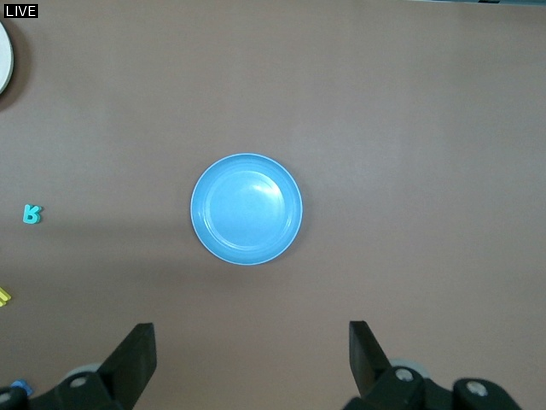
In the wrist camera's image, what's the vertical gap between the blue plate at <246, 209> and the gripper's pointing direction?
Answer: up: 0.3 cm
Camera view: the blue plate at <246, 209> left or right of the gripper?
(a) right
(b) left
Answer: b
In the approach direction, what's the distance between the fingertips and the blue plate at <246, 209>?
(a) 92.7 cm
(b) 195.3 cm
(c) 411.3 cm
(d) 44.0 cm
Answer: d
